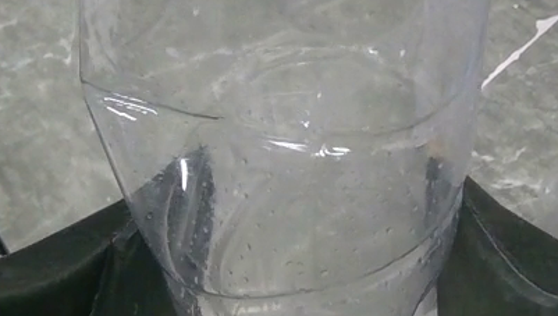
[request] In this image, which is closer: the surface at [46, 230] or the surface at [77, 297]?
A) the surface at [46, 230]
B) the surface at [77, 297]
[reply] B
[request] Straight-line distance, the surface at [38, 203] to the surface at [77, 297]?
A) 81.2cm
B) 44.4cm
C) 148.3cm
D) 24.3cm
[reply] B
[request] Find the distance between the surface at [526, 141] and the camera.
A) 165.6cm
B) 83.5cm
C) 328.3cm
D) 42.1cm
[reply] D
